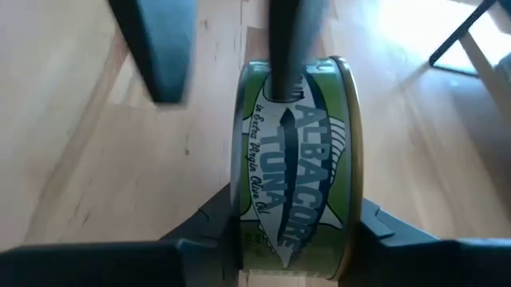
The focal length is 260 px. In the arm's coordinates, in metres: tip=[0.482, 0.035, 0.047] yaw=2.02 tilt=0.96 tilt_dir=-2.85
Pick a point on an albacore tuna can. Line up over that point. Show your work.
Albacore tuna can: at (297, 179)
Spot straight below the gripper: (286, 188)
Gap right in the picture ≈ -0.010 m (as if seen from straight overhead; perspective puts the point's pixel right of the landing spot)
Gap up in the picture ≈ -0.015 m (as if seen from straight overhead; perspective puts the point's pixel above the landing spot)
Picture right, in the arm's axes = (cos(yaw), sin(yaw)) = (cos(2.02), sin(2.02)) = (-0.434, 0.901)
Picture up, in the arm's axes = (-sin(yaw), cos(yaw)) = (-0.901, -0.434)
Move = gap right × picture right + gap up × picture up = -0.010 × (-0.434, 0.901) + (-0.015) × (-0.901, -0.434) = (0.018, -0.003) m
Target = tip + move = (0.482, 0.035) + (0.018, -0.003) = (0.500, 0.032) m
Distance to move = √(0.018² + (-0.003)²) = 0.018 m
Lined up before the move (within 0.02 m)? 0.018 < 0.02, so yes
